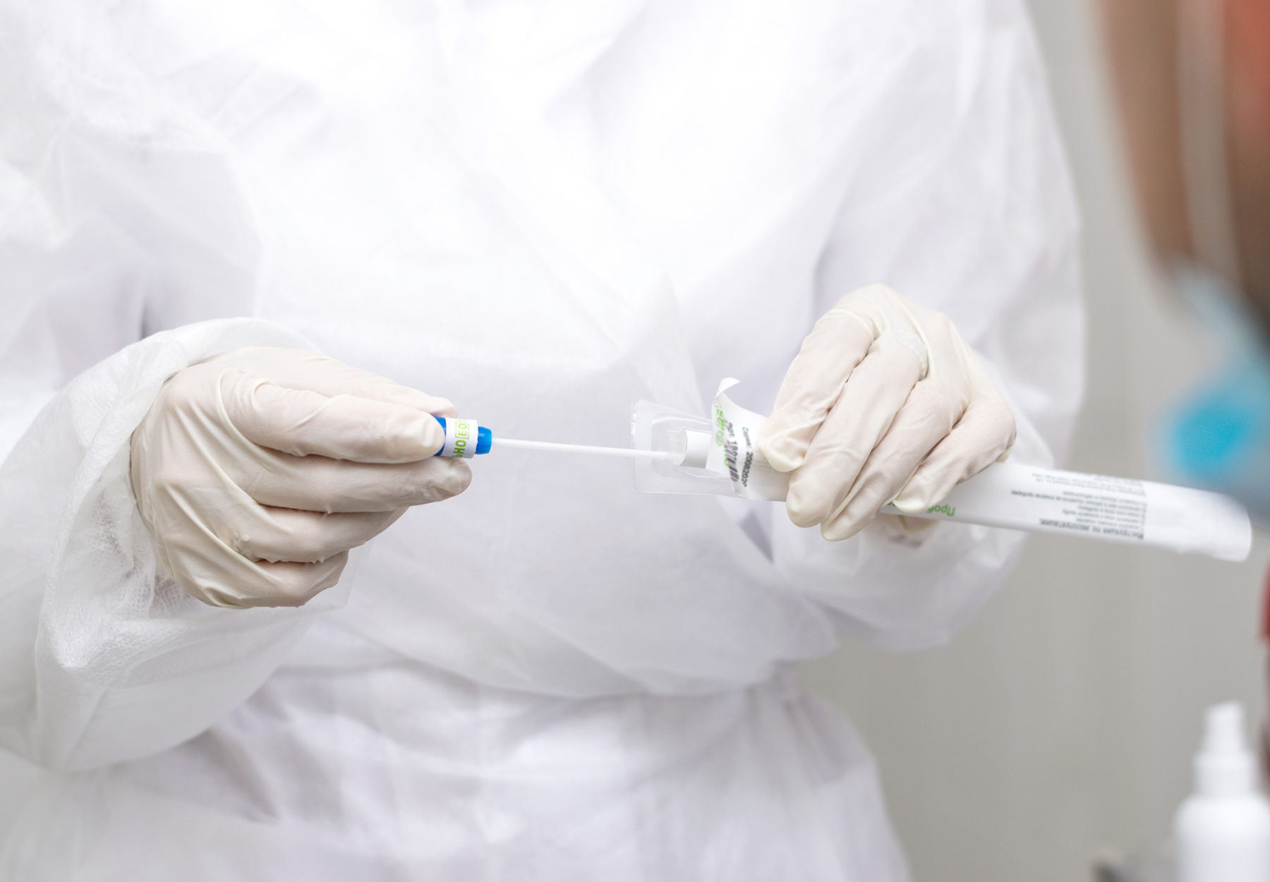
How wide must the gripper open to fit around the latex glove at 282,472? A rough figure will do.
about 89mm
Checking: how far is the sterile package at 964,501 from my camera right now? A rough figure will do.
about 539mm
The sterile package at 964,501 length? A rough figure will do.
about 232mm
